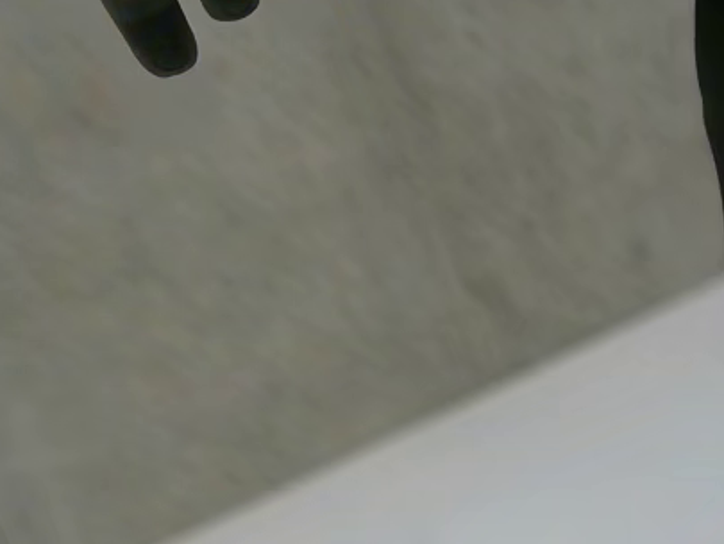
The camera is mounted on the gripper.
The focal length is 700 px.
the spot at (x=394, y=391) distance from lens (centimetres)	72.8
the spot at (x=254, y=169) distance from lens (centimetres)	67.9
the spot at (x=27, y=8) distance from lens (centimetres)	63.2
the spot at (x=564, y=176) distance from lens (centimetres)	72.7
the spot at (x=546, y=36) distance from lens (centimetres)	70.5
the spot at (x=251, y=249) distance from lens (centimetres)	68.9
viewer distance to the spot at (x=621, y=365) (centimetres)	67.8
